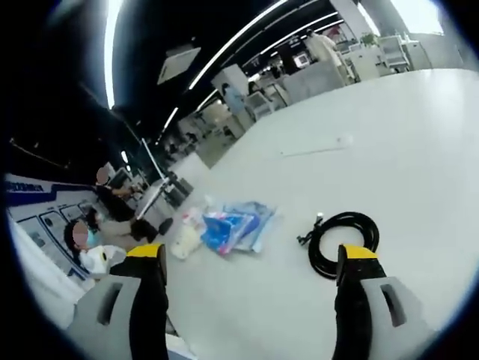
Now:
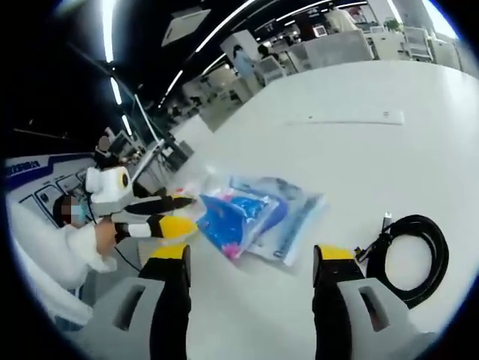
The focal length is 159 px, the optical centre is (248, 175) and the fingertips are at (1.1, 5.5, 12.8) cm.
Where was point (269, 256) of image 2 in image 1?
[246, 248]
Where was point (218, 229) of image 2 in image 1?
[215, 237]
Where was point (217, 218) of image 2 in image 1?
[214, 231]
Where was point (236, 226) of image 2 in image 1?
[226, 234]
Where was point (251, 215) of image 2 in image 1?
[235, 224]
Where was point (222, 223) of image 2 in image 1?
[218, 234]
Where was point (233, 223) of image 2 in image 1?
[225, 232]
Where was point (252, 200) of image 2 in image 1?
[237, 217]
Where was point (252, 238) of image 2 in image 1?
[236, 240]
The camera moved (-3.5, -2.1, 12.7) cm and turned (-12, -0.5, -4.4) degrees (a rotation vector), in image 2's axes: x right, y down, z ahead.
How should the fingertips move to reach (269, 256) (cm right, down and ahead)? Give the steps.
In image 1: (246, 248)
Lens distortion: small
Without the rotation = (246, 248) rotated by (12, 0.5, 4.4) degrees = (243, 210)
Parallax in y = 210 − 256 = -46 px
Pixels from centre = 210 − 175 = 35 px
Depth = (focal length × move down − pixels from centre × move ahead) ÷ parallax = (159 × (-2.1) − 35 × 12.7) ÷ (-46) = (-333.9 − 444.5) ÷ (-46) = -778.4 ÷ (-46) = 16.9 cm
Right of the camera ≈ 2.5 cm
Down from the camera ≈ 9.5 cm
From the fingertips = (right, down, depth) − fingertips = (2.5, 9.5, 16.9) − (1.1, 5.5, 12.8) = (1.4, 4.0, 4.1) cm
Would the fingertips close on that exact spot? no
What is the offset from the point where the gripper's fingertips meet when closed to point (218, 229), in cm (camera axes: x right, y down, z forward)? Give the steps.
In image 1: (215, 237)
Lens distortion: too large to triangulate
Estimated depth ≈ 24.3 cm
Right of the camera ≈ -4.8 cm
Down from the camera ≈ 8.7 cm
From the fingertips = (right, down, depth) − fingertips = (-4.8, 8.7, 24.3) − (1.1, 5.5, 12.8) = (-5.9, 3.2, 11.5) cm
Would the fingertips close on that exact spot? no
